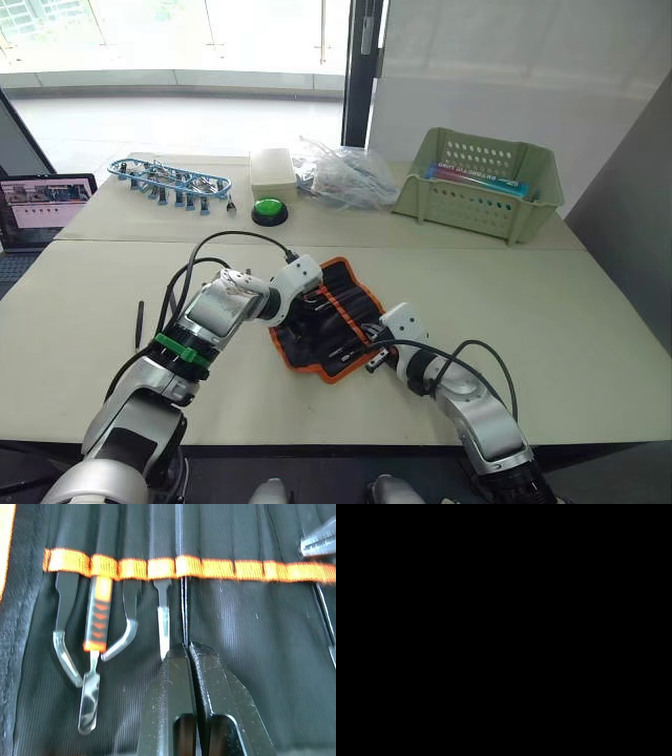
Give an estimate of the distance between the spot at pixel (45,569) and the thin black tweezer at pixel (182,609). I need it in metres. Answer: Close to 0.069 meters.
From where this photo was taken, how far away is the thin black tweezer at pixel (182,609) in metres? Answer: The camera is 0.103 meters from the thin black tweezer at pixel (182,609).
distance camera the spot at pixel (173,602)
I need it in metres. Answer: It's 0.105 meters away.
What's the depth to the spot at pixel (220,541) in metres? Answer: About 0.113 meters from the camera.
At what distance from the camera does the spot at pixel (194,646) appear in metres? Answer: Around 0.090 meters.
What depth does the camera see the spot at pixel (45,569) at in metres? Answer: It's about 0.097 meters away.
Need depth of the spot at pixel (57,622) from the camera. I need it in metres. Answer: Close to 0.090 meters.
Give me the range from the camera to the spot at pixel (197,549). I need it in metres. Answer: It's about 0.109 meters away.
